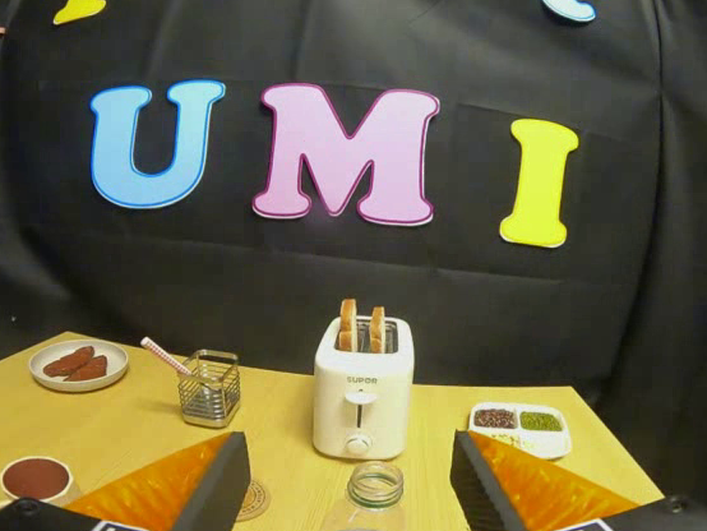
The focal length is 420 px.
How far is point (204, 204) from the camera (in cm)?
77.3
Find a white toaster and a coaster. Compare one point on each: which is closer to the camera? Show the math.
White toaster: at (360, 379), depth ≈ 45.9 cm
Coaster: at (258, 501), depth ≈ 38.0 cm
Compare the depths: 38.0 < 45.9
Closer: coaster
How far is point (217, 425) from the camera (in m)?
0.532
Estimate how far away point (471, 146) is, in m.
0.758
